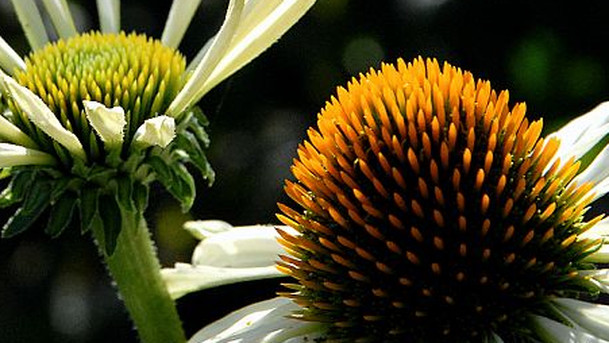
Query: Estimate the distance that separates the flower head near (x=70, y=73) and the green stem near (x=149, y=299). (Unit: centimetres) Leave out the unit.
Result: 3.3
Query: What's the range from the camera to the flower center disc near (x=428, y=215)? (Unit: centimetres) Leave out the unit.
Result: 23.6
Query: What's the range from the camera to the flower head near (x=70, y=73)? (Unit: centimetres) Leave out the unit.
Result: 25.2
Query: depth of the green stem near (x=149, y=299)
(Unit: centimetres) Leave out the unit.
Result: 23.3
